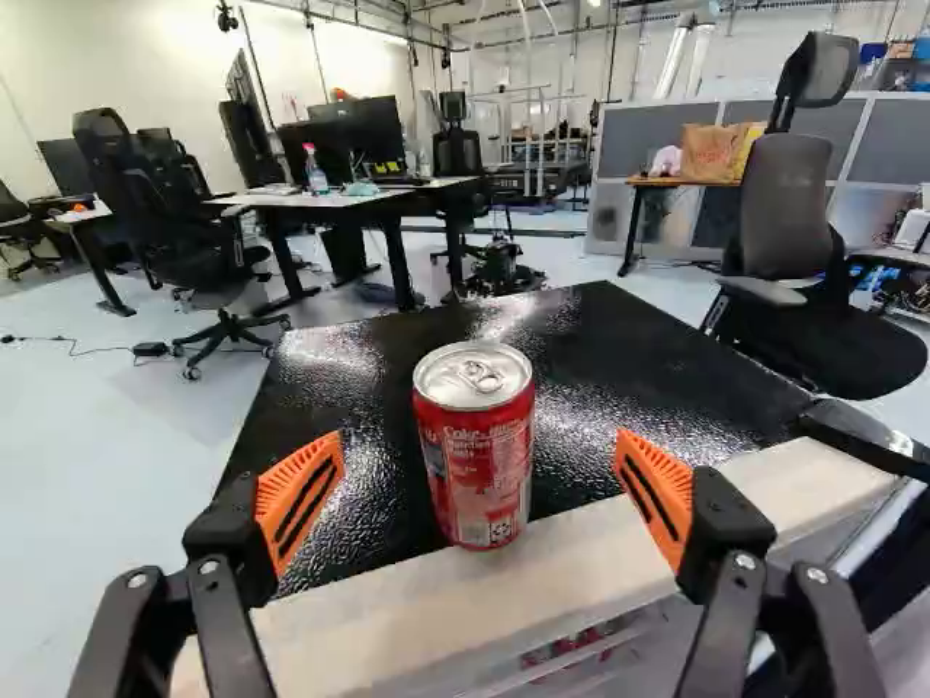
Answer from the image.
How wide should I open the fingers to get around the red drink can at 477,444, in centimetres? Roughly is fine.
5
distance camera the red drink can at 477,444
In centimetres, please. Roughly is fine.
15
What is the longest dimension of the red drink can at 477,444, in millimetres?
112
